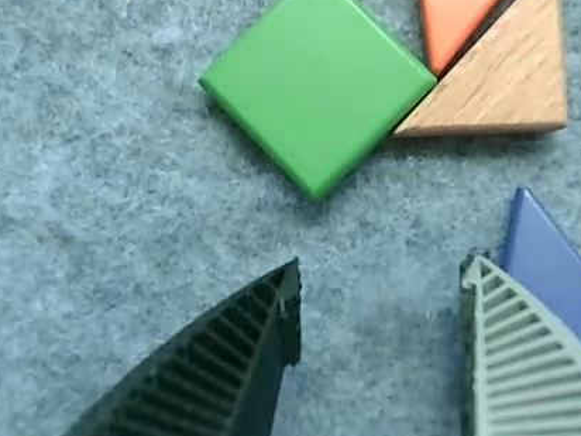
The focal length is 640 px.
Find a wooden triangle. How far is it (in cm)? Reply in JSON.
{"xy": [508, 75], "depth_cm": 12.7}
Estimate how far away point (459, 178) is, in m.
0.135
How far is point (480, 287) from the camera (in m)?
0.110
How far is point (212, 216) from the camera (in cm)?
13.6
